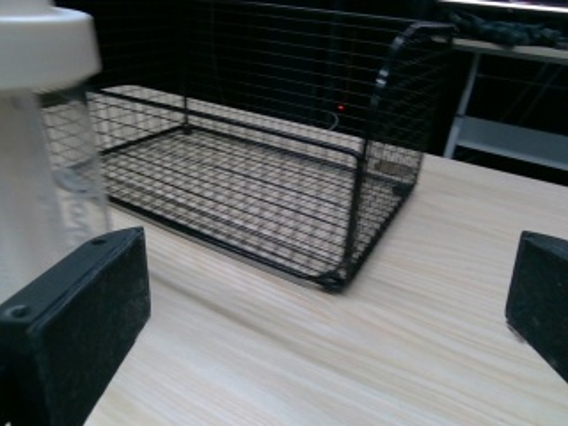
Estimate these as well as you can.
Verify: pixel [158, 339] has smaller depth from the camera than pixel [304, 247].
A) Yes B) No
=> A) Yes
Is the separation between pixel [416, 391] and the camera under 9 cm?
A) Yes B) No
=> B) No
depth of pixel [267, 231]
A) 23.0 cm B) 32.5 cm
=> B) 32.5 cm
Answer this for the image: pixel [265, 219] closer to the camera than pixel [299, 352]?
A) Yes B) No
=> B) No
What depth would a depth sensor at the camera report for pixel [476, 368]?
A) 52.7 cm B) 34.0 cm C) 14.2 cm D) 21.9 cm
=> D) 21.9 cm
Please give distance of pixel [416, 391] from pixel [158, 339].
A) 3.3 cm B) 30.7 cm C) 6.9 cm D) 14.6 cm
=> D) 14.6 cm
How far are pixel [299, 352] and pixel [304, 247] from each other?
A) 10.2 cm B) 5.8 cm C) 17.7 cm D) 3.3 cm
=> A) 10.2 cm
